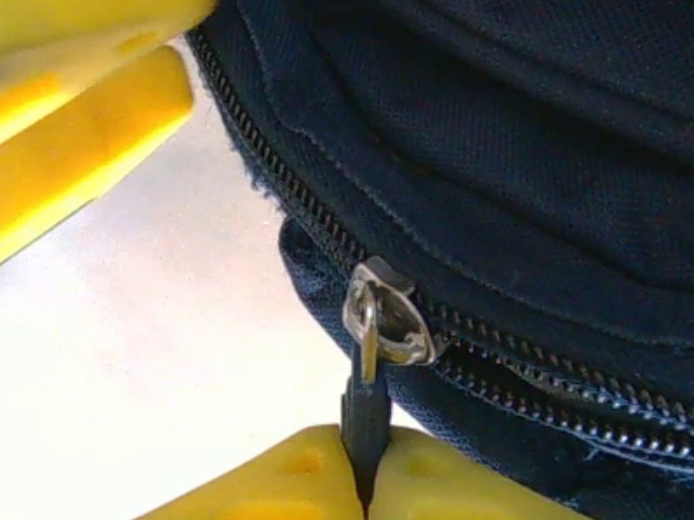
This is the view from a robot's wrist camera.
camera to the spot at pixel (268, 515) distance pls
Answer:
Somewhere near 7.4 cm.
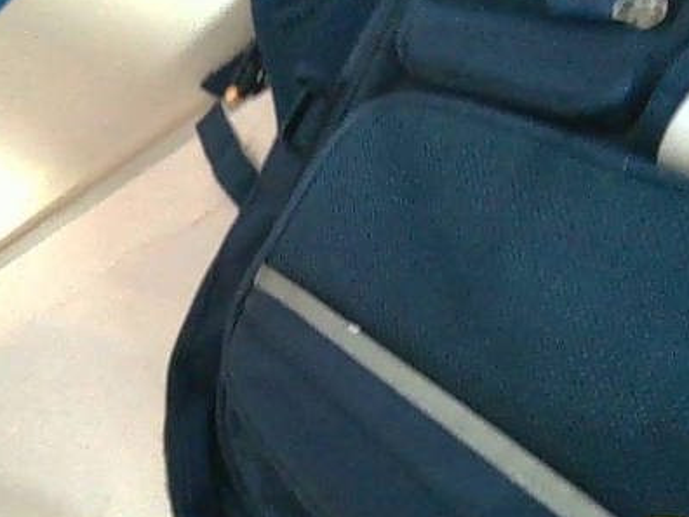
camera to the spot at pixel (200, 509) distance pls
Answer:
Somewhere near 26.7 cm.
